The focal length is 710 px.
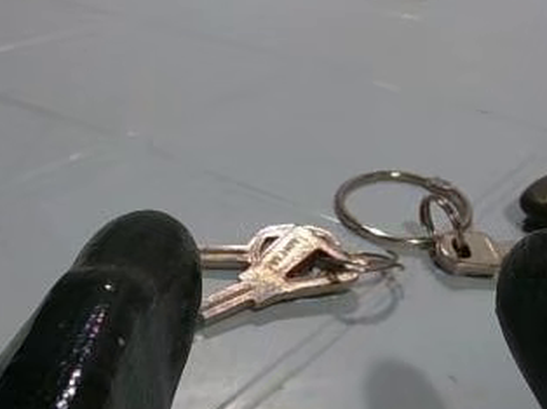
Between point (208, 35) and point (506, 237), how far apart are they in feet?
0.671

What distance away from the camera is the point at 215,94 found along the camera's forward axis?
291mm

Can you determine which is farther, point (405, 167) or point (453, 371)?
point (405, 167)

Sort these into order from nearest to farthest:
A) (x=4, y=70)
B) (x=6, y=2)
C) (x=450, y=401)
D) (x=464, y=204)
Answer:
(x=450, y=401) → (x=464, y=204) → (x=4, y=70) → (x=6, y=2)

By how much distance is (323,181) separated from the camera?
23.0 cm

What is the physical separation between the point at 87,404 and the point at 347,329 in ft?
0.358

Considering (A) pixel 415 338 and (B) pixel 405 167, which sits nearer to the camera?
(A) pixel 415 338

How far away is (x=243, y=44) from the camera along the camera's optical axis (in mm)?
349

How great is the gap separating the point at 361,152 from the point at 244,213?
0.060m

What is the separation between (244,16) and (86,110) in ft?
0.493

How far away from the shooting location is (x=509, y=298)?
10.1cm

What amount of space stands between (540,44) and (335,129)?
6.81 inches

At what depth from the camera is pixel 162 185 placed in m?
0.224

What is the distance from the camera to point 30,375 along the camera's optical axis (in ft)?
0.214

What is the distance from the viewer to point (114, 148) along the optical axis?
0.244m

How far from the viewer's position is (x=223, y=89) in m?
0.297

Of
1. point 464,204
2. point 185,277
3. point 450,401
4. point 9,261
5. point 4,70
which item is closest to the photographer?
point 185,277

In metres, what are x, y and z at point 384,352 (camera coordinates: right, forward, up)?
(0.025, 0.161, -0.034)

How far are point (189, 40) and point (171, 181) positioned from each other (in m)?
0.145

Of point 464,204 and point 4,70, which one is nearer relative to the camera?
point 464,204

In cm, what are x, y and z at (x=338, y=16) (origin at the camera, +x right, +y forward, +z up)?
(3.8, 40.6, 10.8)

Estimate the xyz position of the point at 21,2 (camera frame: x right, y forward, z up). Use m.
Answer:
(-0.140, 0.397, 0.112)

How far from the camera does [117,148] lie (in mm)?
244
